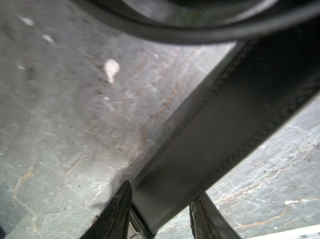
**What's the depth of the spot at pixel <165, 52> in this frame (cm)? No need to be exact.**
7 centimetres

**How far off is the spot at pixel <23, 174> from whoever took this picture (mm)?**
139 millimetres

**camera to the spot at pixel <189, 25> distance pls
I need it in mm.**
65 millimetres

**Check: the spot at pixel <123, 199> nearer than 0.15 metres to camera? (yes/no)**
yes

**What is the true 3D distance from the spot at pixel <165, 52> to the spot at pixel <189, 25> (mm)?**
16 millimetres

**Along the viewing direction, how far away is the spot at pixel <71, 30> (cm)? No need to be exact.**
7 centimetres

